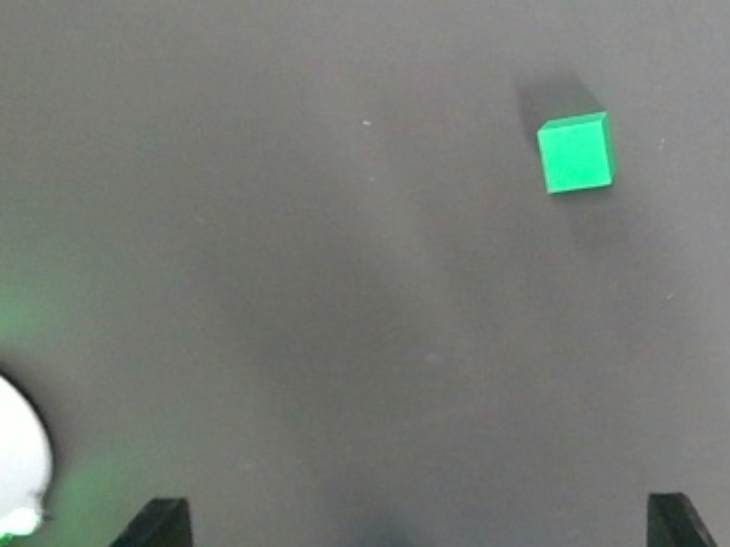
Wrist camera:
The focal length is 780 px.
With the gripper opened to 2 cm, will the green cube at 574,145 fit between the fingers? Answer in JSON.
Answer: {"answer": false}
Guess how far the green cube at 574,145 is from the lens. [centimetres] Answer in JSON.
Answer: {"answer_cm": 42.6}
